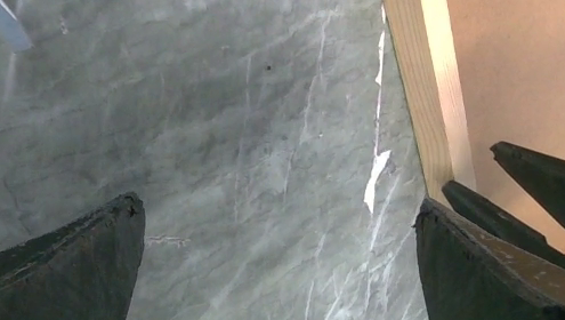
The image puts point (541, 272) at a depth of 3 inches.
Relative to point (89, 272), point (71, 21) is further back by 1 inch.
Looking through the camera, point (249, 210) is about 8 inches away.
The depth of point (335, 176) is 9 inches.
From the camera's viewpoint, the closer of point (250, 297) and point (75, 264) is point (75, 264).
The vector from point (75, 264) to point (71, 21) has a length of 3 inches.
